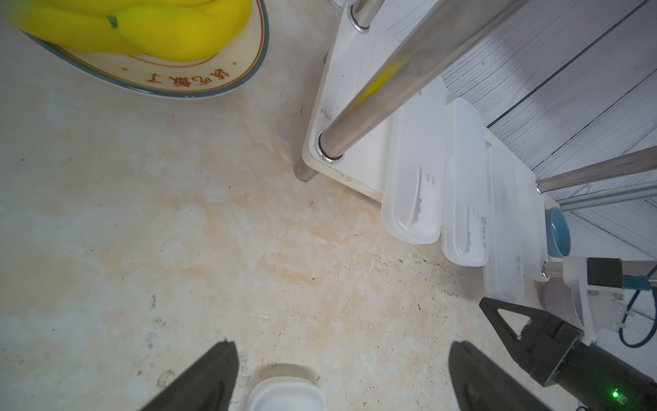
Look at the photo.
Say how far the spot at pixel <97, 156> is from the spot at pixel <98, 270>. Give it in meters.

It's about 0.081 meters.

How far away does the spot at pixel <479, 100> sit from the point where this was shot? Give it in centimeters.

It's roughly 46.8 centimeters from the lens.

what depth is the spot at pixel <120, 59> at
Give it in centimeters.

18.4 centimeters.

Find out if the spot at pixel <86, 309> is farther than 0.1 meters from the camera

yep

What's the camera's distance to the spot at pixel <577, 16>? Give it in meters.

Depth: 0.332 meters.

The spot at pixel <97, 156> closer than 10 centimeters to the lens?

nope

